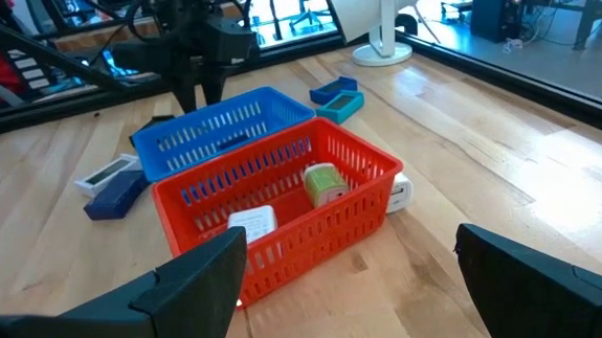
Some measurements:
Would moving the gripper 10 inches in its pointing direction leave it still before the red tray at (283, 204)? no
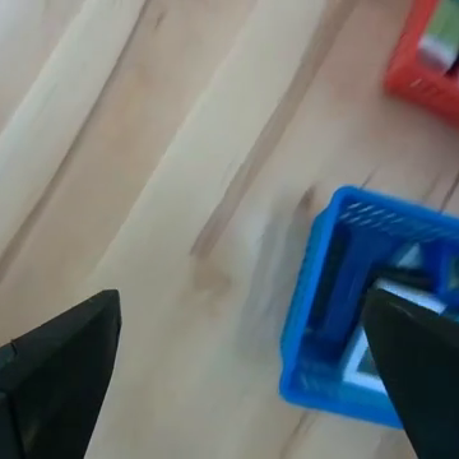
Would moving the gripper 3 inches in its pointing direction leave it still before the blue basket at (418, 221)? yes
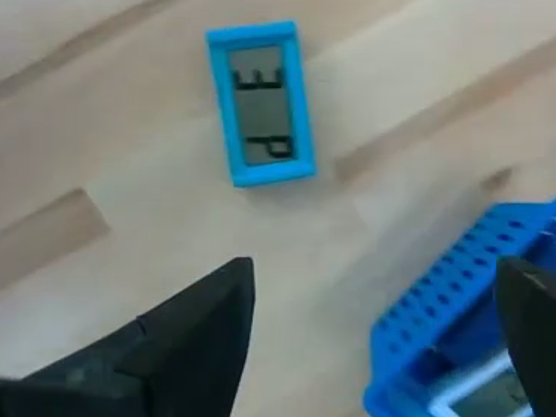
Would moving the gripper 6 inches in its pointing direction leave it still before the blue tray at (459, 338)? no
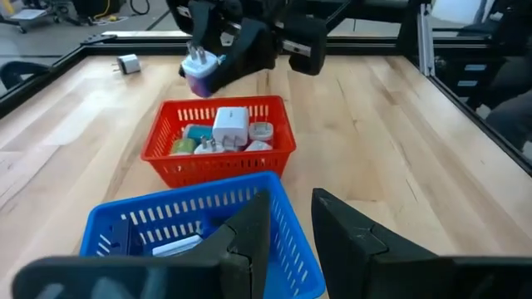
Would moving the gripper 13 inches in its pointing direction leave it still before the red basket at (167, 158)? no
